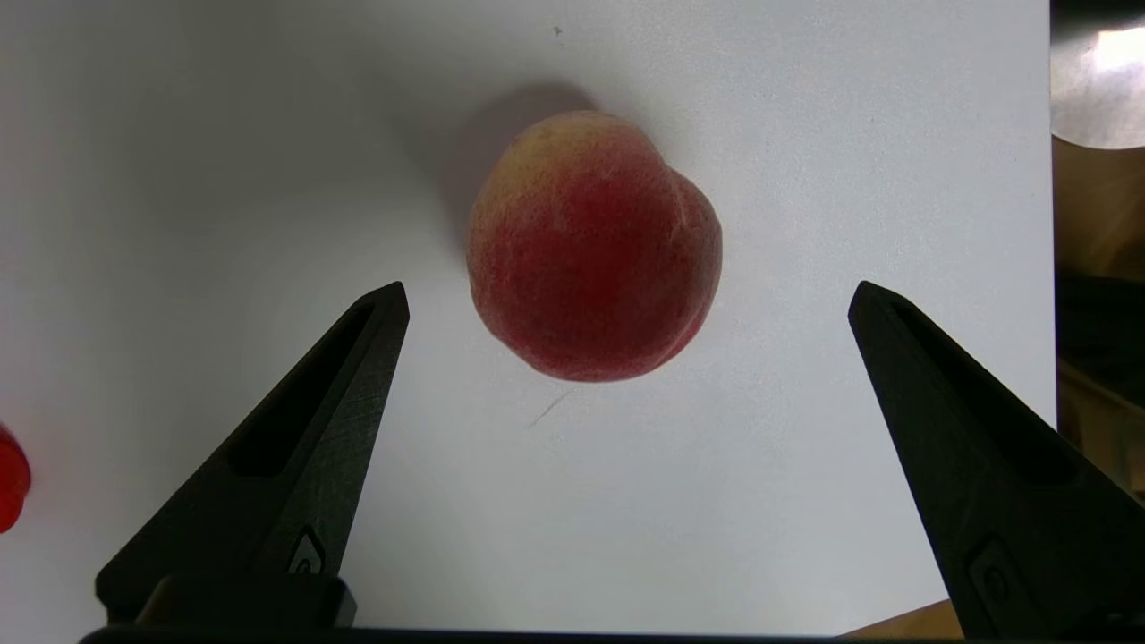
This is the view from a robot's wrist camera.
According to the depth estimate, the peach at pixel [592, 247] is 13.1 cm from the camera.
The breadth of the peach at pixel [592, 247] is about 6.9 cm.
